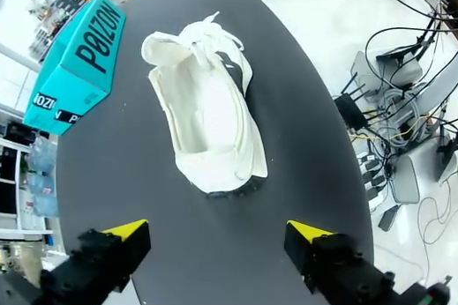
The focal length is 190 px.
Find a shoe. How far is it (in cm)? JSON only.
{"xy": [196, 125], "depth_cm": 20.5}
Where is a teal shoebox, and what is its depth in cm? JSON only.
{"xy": [74, 79], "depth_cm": 28.3}
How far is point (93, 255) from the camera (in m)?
0.057
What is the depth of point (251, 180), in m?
0.235
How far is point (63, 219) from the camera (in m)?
0.375
